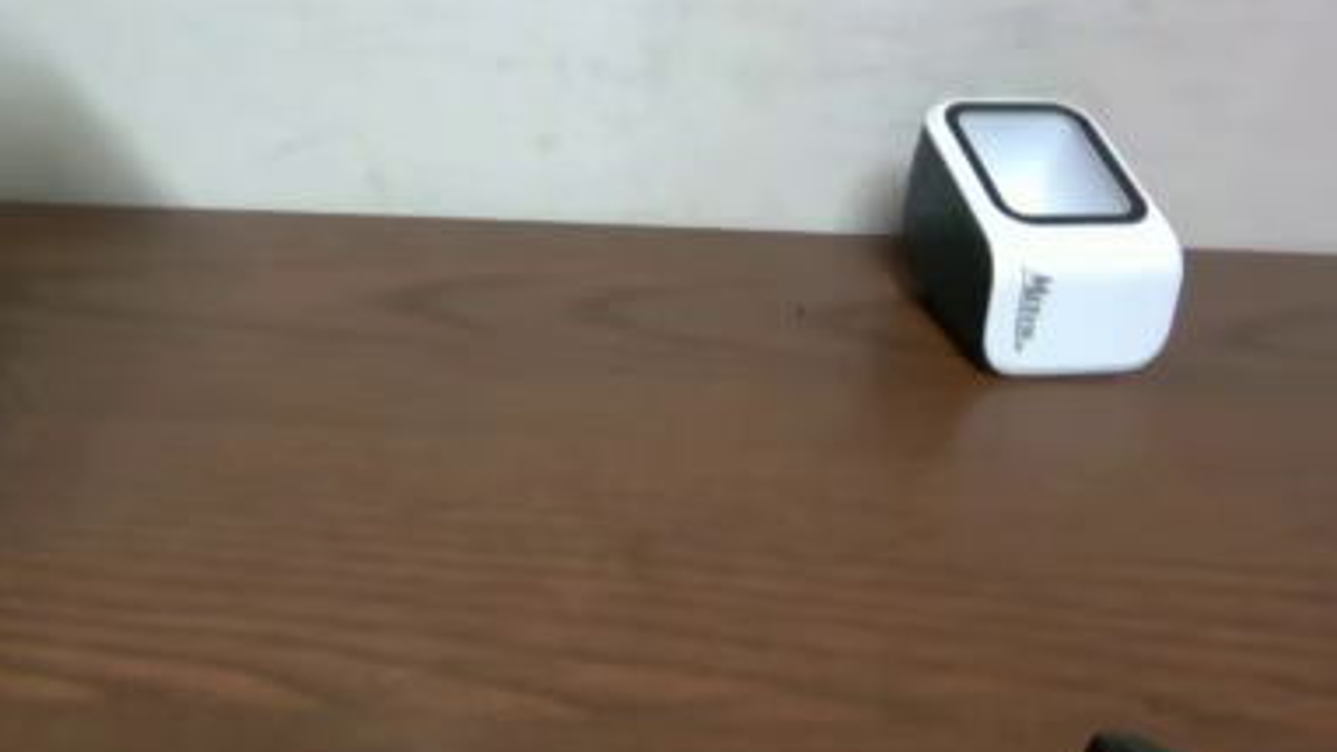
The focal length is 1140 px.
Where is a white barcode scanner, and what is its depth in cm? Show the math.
Pixel: (1037, 239)
Edges: (904, 237), (1174, 237)
Apparent span = 1174 - 904 = 270 px
Actual span ≈ 11.3 cm
Depth = focal length · actual span / apparent span = 1140 · 11.3 / 270 = 47.7 cm
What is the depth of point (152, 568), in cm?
36.1
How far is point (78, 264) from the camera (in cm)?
54.1
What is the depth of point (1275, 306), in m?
0.56
